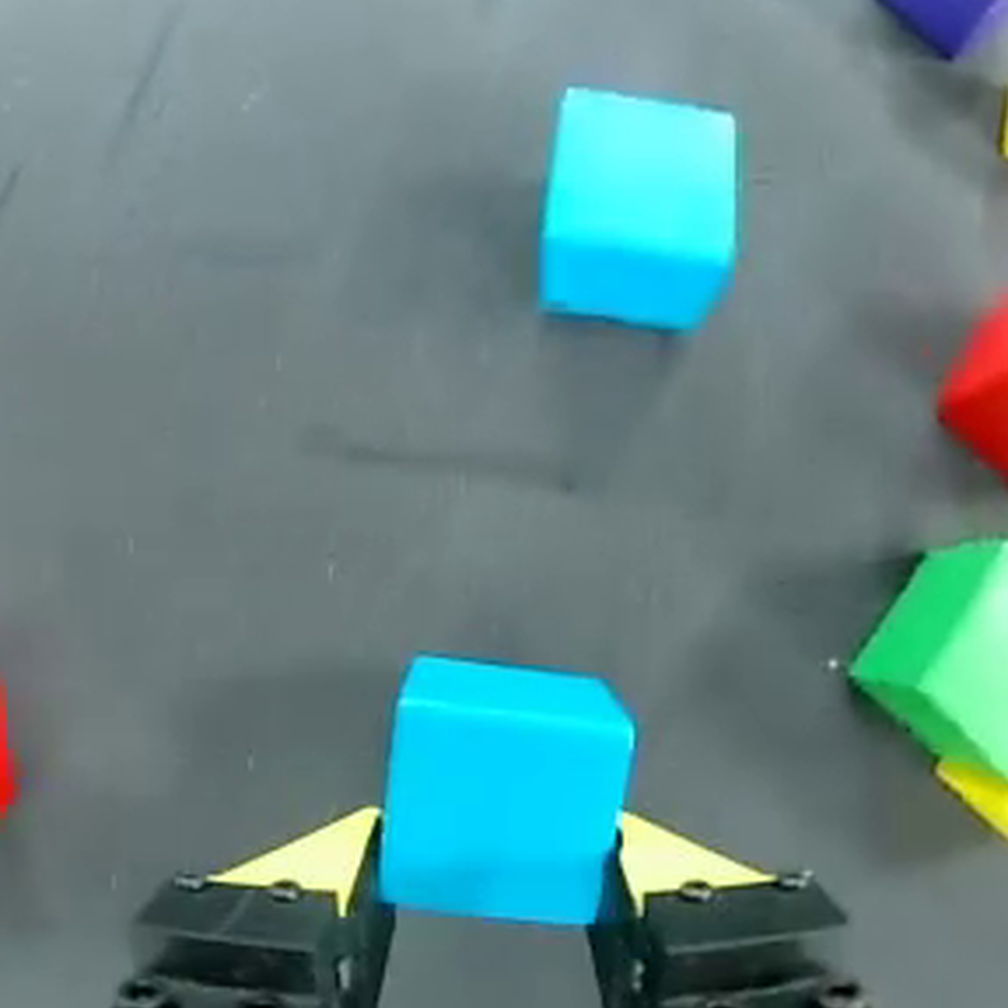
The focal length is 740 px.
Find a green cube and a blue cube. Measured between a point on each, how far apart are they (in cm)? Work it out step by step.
Green cube: at (981, 656), depth ≈ 9.8 cm
Blue cube: at (512, 761), depth ≈ 8.9 cm
Offset in the image plane ≈ 7.7 cm
Depth offset = 9.8 − 8.9 = 0.9 cm
Straight-line distance = √(offset in the image plane² + depth offset²) = √(7.7² + 0.9²) = 7.8 cm
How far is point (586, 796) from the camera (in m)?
0.089
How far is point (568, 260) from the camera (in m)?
0.114
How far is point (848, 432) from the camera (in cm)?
13.1
